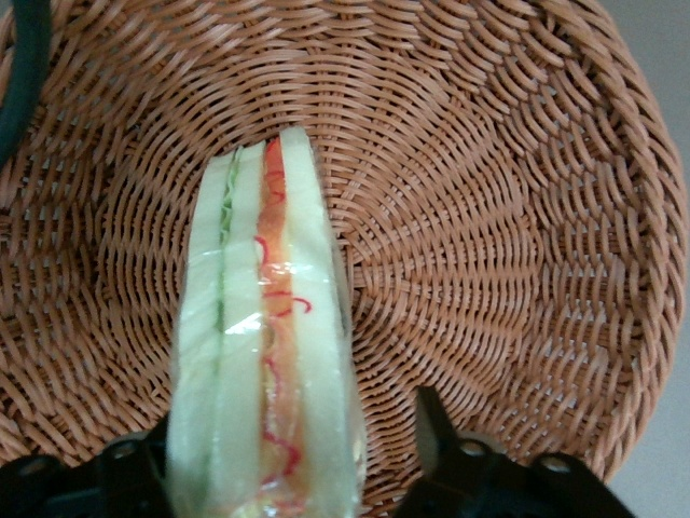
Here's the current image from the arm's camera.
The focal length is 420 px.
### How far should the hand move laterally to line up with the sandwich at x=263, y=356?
Left: 0.6 inches

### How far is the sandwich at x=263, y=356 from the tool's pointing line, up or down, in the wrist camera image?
Up: 1.1 inches

